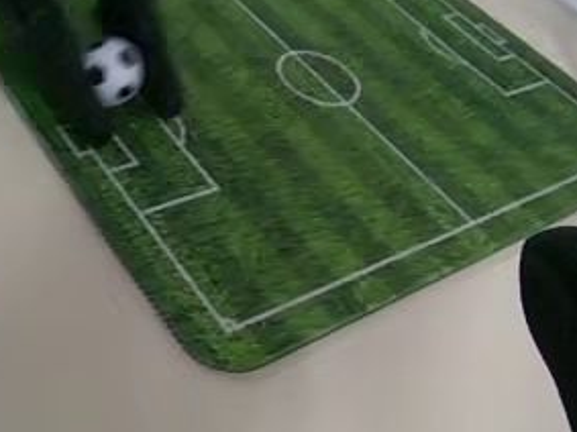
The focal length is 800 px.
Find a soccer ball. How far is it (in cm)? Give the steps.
Pixel: (117, 72)
Opposite edges: (102, 43), (130, 99)
Apparent span = sqrt((130 - 102)^2 + (99 - 43)^2) = 63 px
Actual span: about 2.1 cm
Distance = focal length * actual span / apparent span = 800 * 2.1 / 63 = 26.7 cm
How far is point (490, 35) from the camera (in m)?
0.371
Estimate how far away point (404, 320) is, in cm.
23.8
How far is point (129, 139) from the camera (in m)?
0.271
